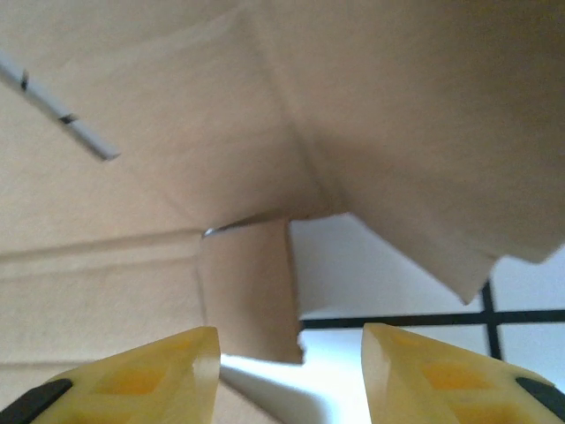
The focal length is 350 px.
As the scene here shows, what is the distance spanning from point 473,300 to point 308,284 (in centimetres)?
5.4

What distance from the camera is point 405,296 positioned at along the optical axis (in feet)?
0.381

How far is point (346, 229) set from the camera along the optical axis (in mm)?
124

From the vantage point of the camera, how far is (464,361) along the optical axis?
6.9 cm

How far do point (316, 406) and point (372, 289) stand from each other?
0.045 m

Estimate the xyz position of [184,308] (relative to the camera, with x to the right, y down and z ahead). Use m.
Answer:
(-0.038, 0.036, 0.135)

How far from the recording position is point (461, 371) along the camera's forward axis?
6.9cm

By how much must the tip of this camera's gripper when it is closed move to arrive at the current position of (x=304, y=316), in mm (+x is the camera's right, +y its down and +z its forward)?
(6, 2, 32)

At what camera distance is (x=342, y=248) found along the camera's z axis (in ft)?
0.407

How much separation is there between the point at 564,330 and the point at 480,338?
0.075 feet

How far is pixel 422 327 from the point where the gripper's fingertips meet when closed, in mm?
49

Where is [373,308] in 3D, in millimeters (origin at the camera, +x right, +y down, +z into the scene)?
(31, 32, 119)

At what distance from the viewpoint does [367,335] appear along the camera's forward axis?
0.088 m

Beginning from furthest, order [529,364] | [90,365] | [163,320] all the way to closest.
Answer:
[163,320]
[529,364]
[90,365]

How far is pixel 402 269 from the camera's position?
0.118 m

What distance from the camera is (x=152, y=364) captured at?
7.1cm

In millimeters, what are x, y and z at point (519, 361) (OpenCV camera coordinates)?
(72, 44, 105)

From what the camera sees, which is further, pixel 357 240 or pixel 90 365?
pixel 357 240

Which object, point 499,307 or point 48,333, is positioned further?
point 48,333

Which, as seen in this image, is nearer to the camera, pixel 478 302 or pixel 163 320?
pixel 478 302

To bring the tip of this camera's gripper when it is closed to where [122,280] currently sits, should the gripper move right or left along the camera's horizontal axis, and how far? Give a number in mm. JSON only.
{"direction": "left", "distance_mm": 69}

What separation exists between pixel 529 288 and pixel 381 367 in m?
0.062

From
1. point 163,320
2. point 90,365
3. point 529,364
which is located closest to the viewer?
point 90,365

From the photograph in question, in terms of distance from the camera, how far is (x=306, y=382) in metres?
0.122

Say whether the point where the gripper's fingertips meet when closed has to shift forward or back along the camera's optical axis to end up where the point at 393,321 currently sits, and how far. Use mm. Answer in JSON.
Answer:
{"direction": "forward", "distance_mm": 24}

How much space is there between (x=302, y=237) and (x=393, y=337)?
0.183 ft

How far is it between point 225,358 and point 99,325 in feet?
0.193
